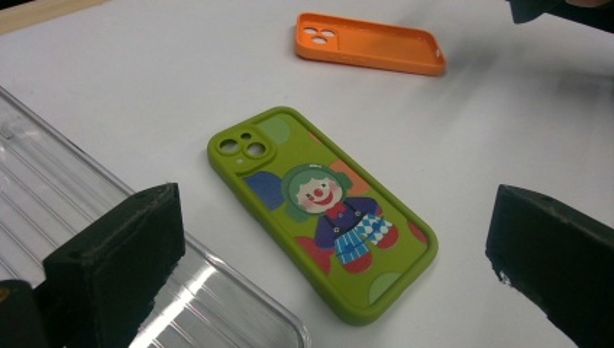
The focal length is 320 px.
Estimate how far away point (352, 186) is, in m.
0.204
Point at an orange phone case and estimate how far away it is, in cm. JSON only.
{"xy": [339, 39], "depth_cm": 33.4}
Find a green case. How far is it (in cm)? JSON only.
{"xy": [356, 241], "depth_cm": 18.0}
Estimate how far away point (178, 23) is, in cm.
32.4
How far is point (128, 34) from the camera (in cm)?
30.3
